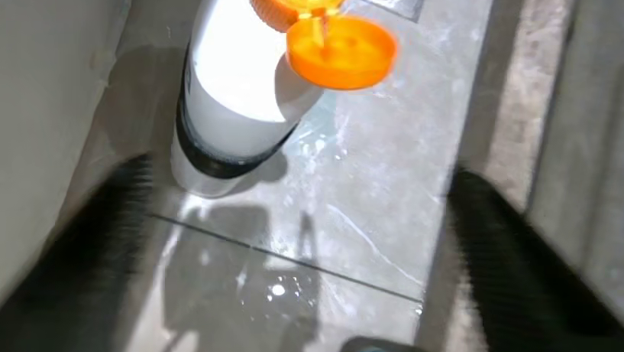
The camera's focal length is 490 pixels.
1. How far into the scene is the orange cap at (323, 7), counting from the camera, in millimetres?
153
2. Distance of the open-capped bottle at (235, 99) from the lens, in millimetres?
186
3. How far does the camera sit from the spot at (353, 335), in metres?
0.416
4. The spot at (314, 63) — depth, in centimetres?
14.6
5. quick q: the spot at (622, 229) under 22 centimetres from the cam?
No.
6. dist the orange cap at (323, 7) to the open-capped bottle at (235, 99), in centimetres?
5.1
